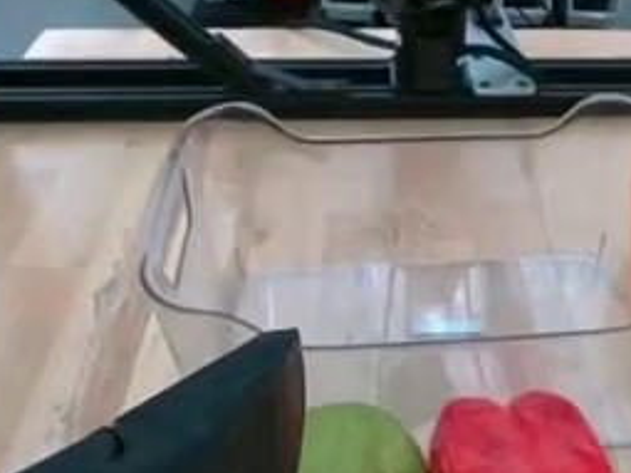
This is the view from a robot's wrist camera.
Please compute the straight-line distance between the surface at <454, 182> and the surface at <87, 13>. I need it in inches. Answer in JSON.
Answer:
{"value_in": 111.4}
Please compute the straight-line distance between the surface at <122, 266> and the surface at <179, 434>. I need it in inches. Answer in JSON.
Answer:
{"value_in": 17.2}
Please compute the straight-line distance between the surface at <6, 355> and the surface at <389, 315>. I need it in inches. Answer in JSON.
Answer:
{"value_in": 7.9}
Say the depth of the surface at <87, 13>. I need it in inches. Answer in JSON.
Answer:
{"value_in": 122.6}
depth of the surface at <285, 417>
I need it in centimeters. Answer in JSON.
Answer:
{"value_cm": 9.7}
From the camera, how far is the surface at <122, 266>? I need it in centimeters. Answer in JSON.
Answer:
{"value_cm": 50.2}
